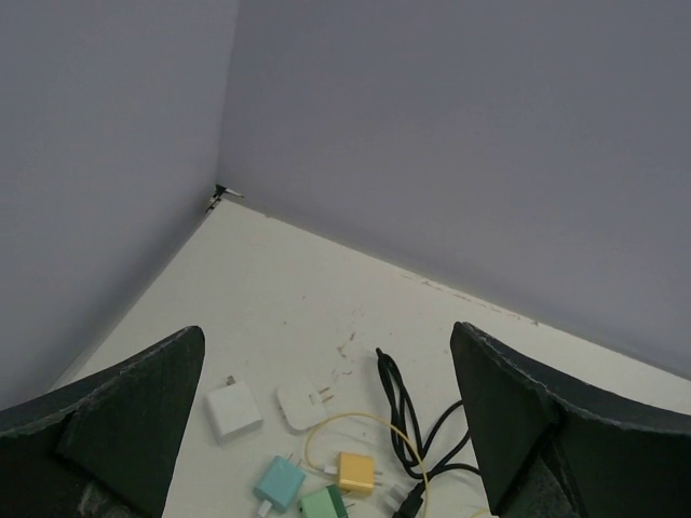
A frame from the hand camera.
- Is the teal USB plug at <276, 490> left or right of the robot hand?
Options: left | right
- left
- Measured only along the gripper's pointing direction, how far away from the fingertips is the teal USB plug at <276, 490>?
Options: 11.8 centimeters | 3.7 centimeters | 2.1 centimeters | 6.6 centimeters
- 3.7 centimeters
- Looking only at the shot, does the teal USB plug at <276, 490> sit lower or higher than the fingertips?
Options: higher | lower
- lower
